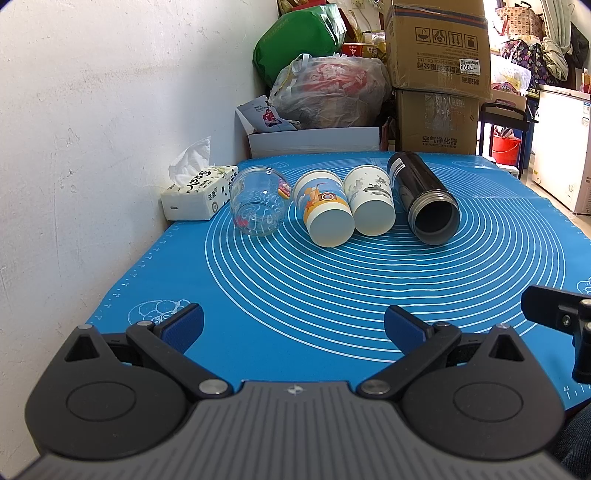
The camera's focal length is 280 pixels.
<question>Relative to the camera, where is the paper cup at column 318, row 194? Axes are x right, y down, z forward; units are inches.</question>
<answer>1.0, -2.0, 12.0</answer>
